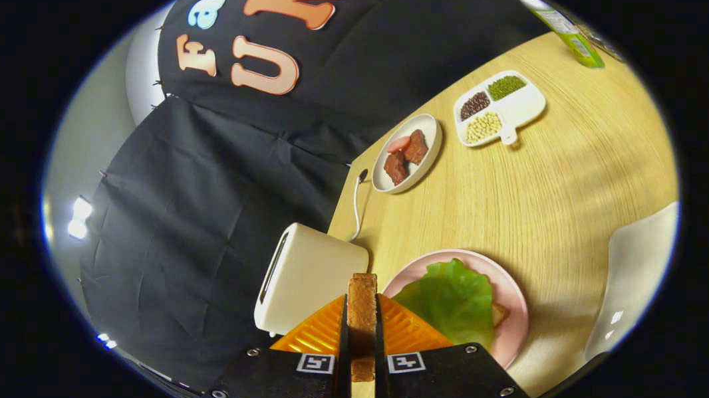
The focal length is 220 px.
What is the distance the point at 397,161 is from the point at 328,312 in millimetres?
364

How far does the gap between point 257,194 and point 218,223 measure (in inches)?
9.68

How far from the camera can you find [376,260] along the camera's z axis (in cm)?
36.5

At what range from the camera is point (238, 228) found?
888mm

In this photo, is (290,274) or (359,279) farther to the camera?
(290,274)

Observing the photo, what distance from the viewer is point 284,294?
10.82 inches

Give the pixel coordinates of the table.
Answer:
(563, 179)

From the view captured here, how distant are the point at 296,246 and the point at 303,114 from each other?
2.627 ft

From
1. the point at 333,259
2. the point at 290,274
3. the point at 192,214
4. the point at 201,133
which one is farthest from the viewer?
the point at 201,133

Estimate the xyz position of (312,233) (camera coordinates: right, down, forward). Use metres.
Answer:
(-0.066, 0.061, 0.333)

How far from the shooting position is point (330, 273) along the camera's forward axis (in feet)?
1.050

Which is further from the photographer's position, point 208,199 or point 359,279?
point 208,199

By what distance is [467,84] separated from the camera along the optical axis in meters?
0.376

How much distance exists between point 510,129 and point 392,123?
0.640 metres

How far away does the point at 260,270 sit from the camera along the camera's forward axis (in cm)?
86.4

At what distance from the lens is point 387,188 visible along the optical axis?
17.48 inches

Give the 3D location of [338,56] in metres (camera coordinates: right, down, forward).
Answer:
(-0.053, -0.506, 0.537)

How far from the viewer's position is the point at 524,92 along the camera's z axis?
19.9 centimetres
